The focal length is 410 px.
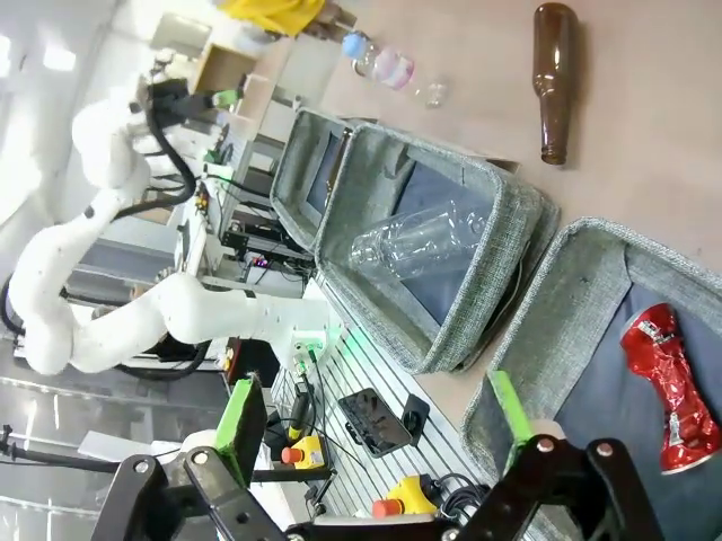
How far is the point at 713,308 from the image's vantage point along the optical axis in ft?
0.74

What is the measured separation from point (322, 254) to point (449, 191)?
0.688 ft

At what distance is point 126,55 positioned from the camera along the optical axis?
9.460ft

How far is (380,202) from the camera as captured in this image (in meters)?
0.61

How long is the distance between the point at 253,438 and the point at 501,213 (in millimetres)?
284

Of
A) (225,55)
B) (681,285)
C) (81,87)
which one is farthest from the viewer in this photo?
(81,87)

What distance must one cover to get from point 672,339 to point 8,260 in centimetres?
478.0

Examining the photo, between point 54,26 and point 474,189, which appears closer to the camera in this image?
point 474,189

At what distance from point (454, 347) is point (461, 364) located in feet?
0.21

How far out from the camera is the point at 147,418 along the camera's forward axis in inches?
120.02

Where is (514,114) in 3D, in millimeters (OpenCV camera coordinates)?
(184, -198, 442)

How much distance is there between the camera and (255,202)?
2305 millimetres

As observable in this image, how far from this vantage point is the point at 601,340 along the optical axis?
12.35 inches

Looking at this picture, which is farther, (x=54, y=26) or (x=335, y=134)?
(x=54, y=26)

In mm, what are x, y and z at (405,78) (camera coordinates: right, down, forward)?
(62, -281, 526)

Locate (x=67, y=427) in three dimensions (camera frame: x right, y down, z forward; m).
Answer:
(-2.430, 1.232, 2.598)

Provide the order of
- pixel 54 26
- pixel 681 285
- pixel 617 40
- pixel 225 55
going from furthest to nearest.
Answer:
pixel 54 26, pixel 225 55, pixel 617 40, pixel 681 285

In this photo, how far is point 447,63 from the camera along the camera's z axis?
0.56 meters

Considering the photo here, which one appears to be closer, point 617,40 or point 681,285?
point 681,285

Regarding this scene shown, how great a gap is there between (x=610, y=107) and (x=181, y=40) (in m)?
3.83

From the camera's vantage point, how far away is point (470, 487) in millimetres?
545

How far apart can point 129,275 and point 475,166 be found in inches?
213.13

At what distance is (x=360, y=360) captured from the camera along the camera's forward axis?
0.88 meters
